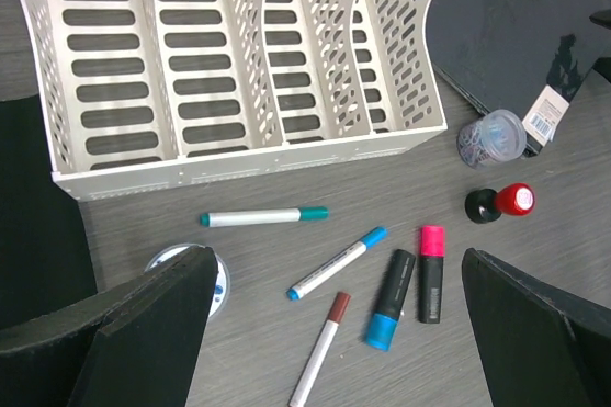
Question: To get the small red-capped bottle near x=486, y=203 farther from the gripper, should someone slide it right or left in the camera image?
Answer: right

Question: Suppose you trimmed away the right half of the picture. Would most of the small red-capped bottle near x=486, y=203 remain?
Answer: no

Question: If a crop mistakenly cut the part of the white file rack near x=199, y=60 out of the photo, which half was kept, right or left?
Answer: right

